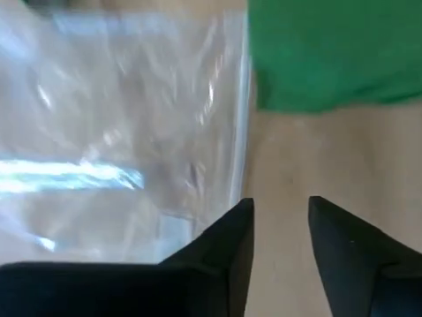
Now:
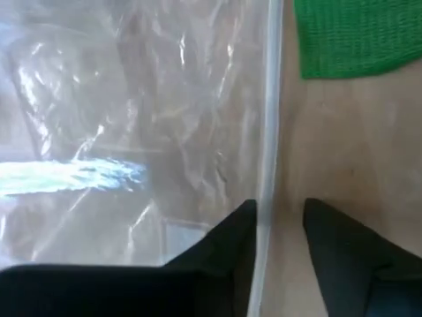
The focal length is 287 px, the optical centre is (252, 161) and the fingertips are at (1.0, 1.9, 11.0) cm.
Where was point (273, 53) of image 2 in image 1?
[243, 95]
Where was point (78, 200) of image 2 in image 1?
[87, 195]
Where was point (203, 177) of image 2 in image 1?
[187, 180]
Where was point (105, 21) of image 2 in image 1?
[112, 58]
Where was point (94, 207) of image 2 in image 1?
[100, 201]
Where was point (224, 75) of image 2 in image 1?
[205, 108]
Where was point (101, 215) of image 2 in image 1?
[107, 208]
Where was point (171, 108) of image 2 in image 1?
[163, 128]
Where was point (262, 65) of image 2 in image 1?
[235, 104]
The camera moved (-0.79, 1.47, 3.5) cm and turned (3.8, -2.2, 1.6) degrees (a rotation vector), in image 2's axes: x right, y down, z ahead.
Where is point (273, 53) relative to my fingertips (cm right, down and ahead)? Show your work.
Match in image 1: (243, 95)
Lens distortion: small
With the camera's turn undone = (243, 95) rotated by (-3.8, 2.2, -1.6) degrees = (253, 115)
Parallax in y = 115 − 53 = 62 px
Pixels from centre = 115 − 161 = -46 px
Depth = (focal length × move down − pixels from centre × move ahead) / parallax = (287 × 1.47 − (-46) × 3.5) / 62 = (421.89 − (-161)) / 62 = 582.89 / 62 = 9.4 cm
Right of the camera = (x − centre x) × depth / focal length = (273 − 252) × 9.4 / 287 = 0.7 cm
Down from the camera = (y − centre y) × depth / focal length = (53 − 161) × 9.4 / 287 = -3.5 cm
Offset = (right, down, depth) − fingertips = (0.7, -3.5, 9.4) − (1.0, 1.9, 11.0) = (-0.3, -5.4, -1.6) cm
Between the fingers? no
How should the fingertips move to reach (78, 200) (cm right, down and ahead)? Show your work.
Match in image 1: (87, 195)
Lens distortion: small
With the camera's turn undone = (87, 195) rotated by (-3.8, 2.2, -1.6) degrees = (101, 218)
Parallax in x = 101 − 78 = 23 px
Pixels from centre = 101 − 252 = -151 px
Depth = (focal length × move right − pixels from centre × move ahead) / parallax = (287 × (-0.79) − (-151) × 3.5) / 23 = (-226.73 − (-528.5)) / 23 = 301.77 / 23 = 13.1 cm
Right of the camera = (x − centre x) × depth / focal length = (78 − 252) × 13.1 / 287 = -7.9 cm
Down from the camera = (y − centre y) × depth / focal length = (200 − 161) × 13.1 / 287 = 1.8 cm
Offset = (right, down, depth) − fingertips = (-7.9, 1.8, 13.1) − (1.0, 1.9, 11.0) = (-8.9, -0.1, 2.1) cm
Between the fingers? no
